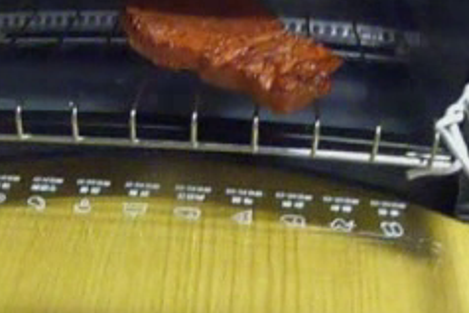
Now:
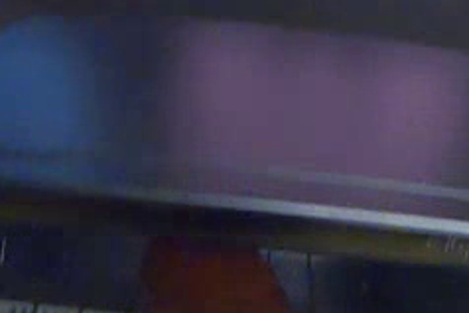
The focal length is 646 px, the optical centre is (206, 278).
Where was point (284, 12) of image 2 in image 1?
out of view
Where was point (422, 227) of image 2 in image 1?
out of view
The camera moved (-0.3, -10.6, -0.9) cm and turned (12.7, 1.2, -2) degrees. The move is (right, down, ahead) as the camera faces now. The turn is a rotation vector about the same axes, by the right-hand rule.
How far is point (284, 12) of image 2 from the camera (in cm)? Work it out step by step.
Match in image 1: out of view, so can't triangulate
Depth ≈ 63.9 cm
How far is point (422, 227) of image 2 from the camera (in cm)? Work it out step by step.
Match in image 1: out of view, so can't triangulate
Depth ≈ 17.9 cm
